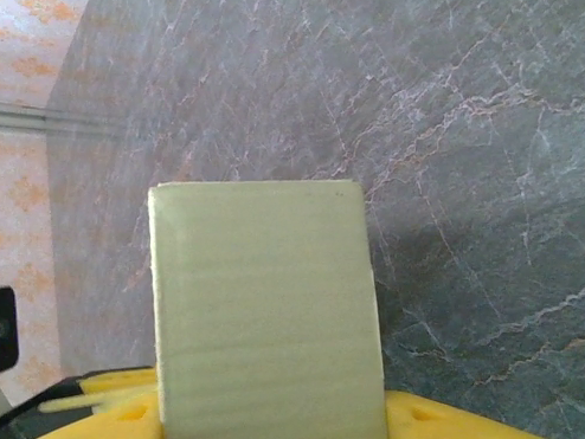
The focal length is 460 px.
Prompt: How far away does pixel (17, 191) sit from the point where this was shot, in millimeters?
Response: 724

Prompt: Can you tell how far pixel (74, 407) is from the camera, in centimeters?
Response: 19.2

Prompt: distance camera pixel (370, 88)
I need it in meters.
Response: 0.170

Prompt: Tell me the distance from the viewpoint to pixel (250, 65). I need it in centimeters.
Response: 23.5

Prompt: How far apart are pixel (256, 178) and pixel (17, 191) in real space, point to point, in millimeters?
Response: 647

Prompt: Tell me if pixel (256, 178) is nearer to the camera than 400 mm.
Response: yep

